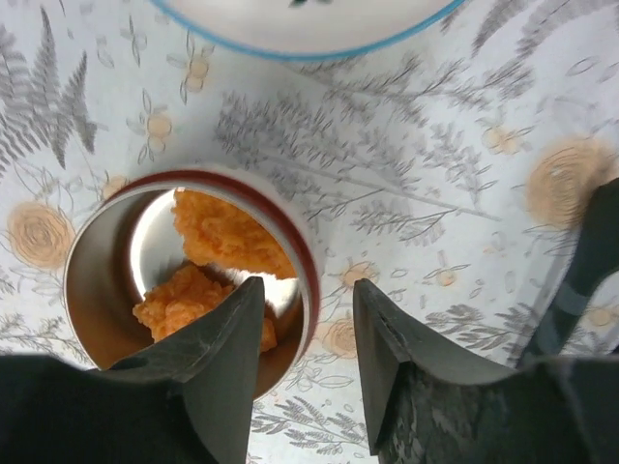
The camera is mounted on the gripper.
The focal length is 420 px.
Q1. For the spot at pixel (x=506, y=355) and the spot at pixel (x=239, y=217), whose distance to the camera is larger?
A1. the spot at pixel (x=506, y=355)

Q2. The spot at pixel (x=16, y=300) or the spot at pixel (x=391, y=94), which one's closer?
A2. the spot at pixel (x=391, y=94)

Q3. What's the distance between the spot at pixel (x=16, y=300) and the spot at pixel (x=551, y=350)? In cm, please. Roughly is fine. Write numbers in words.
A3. thirty centimetres

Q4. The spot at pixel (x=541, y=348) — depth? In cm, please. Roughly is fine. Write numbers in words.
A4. twenty-one centimetres

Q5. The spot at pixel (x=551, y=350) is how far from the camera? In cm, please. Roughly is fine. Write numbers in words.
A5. twenty-one centimetres

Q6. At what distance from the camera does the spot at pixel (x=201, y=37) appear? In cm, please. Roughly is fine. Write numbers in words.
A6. twenty centimetres

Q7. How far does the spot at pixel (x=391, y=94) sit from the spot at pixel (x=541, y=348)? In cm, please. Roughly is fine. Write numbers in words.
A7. fifteen centimetres

